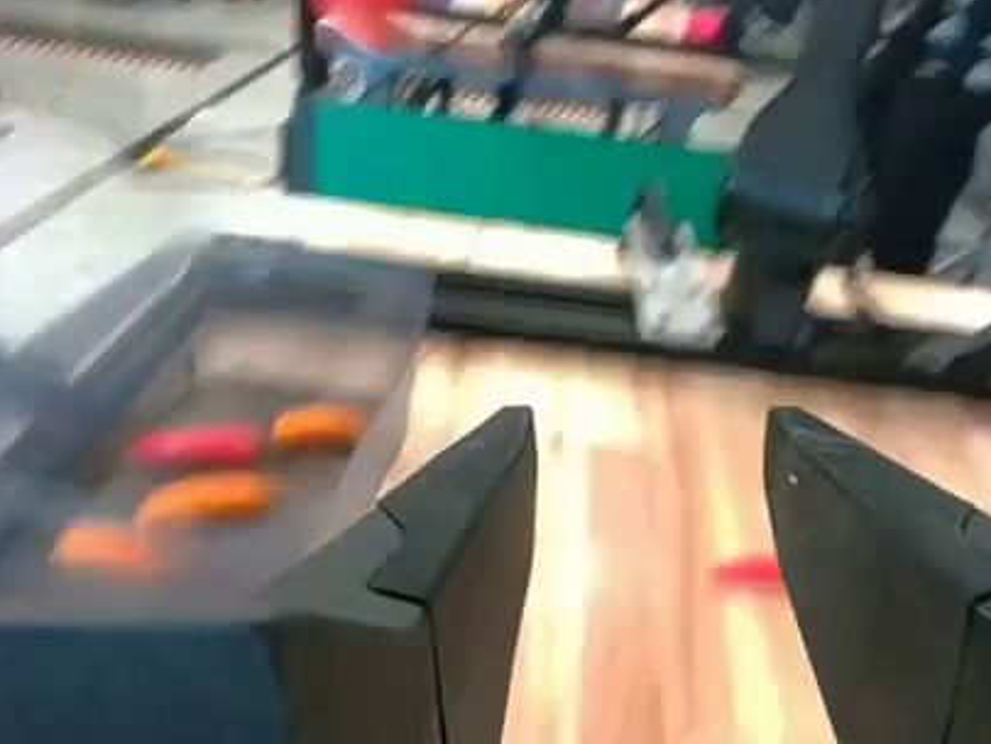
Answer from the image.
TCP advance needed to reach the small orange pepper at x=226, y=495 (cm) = 20.6
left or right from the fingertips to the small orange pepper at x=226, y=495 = left
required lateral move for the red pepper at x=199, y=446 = left
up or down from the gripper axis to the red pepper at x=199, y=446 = down
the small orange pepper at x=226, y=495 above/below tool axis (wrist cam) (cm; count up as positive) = -14.3
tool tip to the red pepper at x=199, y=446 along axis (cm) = 23.6
